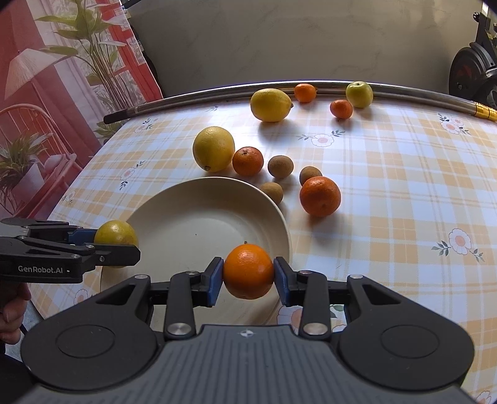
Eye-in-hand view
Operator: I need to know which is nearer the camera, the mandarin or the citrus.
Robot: Measured from the camera, the closer of the mandarin and the citrus is the citrus.
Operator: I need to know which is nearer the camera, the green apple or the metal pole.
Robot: Measured from the camera, the closer of the green apple and the metal pole is the green apple.
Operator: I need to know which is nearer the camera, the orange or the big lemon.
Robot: Measured from the camera, the closer of the orange and the big lemon is the orange.
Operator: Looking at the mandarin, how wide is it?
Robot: The true width of the mandarin is 3.7 centimeters.
